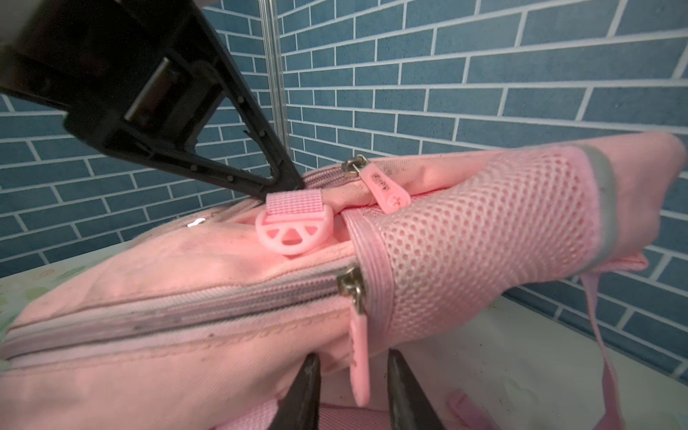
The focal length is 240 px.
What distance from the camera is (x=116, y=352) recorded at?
8.7 centimetres

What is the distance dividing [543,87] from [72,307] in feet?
1.565

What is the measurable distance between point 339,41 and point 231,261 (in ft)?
1.945

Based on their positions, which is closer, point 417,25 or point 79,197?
point 417,25

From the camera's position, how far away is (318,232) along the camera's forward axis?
3.80 inches

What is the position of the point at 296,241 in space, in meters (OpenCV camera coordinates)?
(-0.022, 0.006, 0.099)

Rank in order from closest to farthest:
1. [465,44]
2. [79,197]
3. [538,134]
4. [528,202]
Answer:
[528,202]
[538,134]
[465,44]
[79,197]

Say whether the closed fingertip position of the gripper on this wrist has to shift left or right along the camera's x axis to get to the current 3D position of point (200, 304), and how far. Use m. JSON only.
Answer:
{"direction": "left", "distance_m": 0.055}

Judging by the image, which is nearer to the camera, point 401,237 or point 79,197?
point 401,237

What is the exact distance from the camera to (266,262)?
0.092 meters

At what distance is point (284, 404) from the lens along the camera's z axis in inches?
2.68

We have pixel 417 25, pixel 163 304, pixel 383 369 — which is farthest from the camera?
pixel 417 25

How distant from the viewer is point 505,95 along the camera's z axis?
0.352m

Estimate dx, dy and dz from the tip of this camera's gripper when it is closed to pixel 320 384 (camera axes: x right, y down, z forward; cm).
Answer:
(-1.0, 0.3, -0.8)

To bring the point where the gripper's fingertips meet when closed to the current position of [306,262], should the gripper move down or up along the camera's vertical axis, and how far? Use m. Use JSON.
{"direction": "up", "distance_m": 0.038}

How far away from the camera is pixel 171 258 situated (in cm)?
10.4

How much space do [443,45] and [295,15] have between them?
0.435 m

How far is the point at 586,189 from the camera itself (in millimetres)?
77

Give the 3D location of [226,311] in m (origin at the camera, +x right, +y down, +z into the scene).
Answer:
(-0.045, 0.030, 0.089)

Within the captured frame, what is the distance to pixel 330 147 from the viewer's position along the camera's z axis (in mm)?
671

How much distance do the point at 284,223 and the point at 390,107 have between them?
0.468 metres

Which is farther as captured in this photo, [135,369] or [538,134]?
[538,134]

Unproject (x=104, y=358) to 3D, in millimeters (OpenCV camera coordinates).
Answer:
(-89, 45, 88)

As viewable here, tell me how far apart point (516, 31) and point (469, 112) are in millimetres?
104

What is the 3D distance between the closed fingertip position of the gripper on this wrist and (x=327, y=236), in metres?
0.047

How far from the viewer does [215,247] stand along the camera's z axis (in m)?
0.105

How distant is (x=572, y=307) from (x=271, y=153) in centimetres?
48.0
